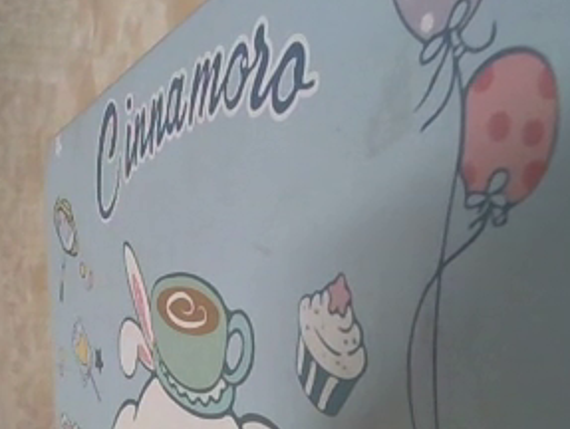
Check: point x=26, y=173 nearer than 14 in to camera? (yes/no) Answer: no
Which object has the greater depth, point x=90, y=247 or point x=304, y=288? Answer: point x=90, y=247
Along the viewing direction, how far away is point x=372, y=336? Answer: approximately 3.4 in
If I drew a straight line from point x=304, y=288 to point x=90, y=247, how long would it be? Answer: approximately 3.3 in
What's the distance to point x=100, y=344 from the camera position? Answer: approximately 6.4 in
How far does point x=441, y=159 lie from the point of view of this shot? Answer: approximately 3.1 in
